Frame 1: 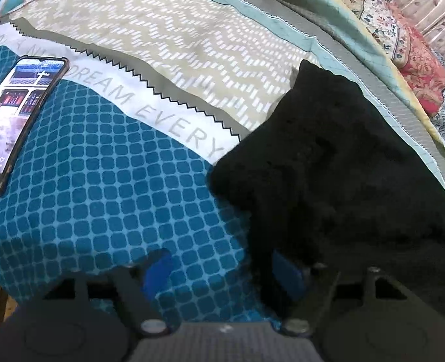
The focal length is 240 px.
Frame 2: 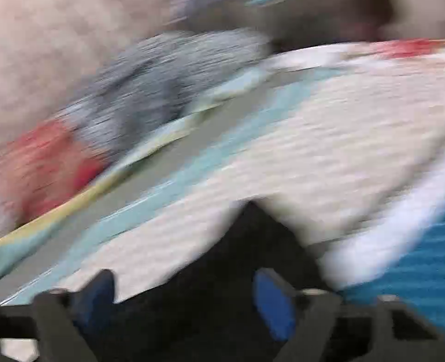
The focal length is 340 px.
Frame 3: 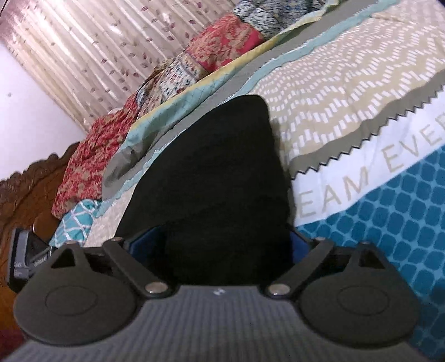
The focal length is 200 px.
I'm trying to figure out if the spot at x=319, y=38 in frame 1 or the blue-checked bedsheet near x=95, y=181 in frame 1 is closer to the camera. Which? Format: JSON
{"estimate": "blue-checked bedsheet near x=95, y=181 in frame 1"}
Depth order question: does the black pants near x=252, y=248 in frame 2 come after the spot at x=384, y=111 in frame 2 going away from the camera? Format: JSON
{"estimate": false}
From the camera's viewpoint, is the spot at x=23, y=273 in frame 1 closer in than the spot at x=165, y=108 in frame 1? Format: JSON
{"estimate": true}
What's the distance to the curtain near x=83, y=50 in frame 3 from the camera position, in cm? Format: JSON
{"estimate_cm": 106.6}
